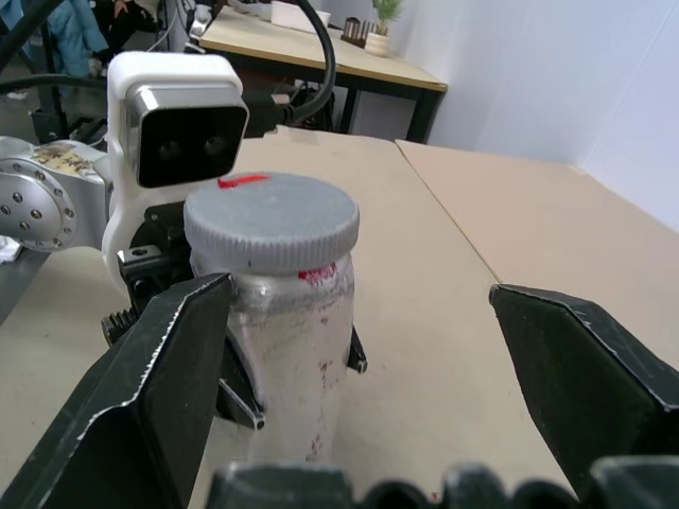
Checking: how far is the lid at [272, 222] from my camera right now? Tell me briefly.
Roughly 12.0 centimeters from the viewpoint.
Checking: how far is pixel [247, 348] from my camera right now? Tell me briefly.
Roughly 12.1 centimeters from the viewpoint.
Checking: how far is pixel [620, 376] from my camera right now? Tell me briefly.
Roughly 6.2 centimeters from the viewpoint.
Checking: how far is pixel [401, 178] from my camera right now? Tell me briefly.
Roughly 60.6 centimeters from the viewpoint.
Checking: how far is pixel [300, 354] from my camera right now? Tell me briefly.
Roughly 12.8 centimeters from the viewpoint.
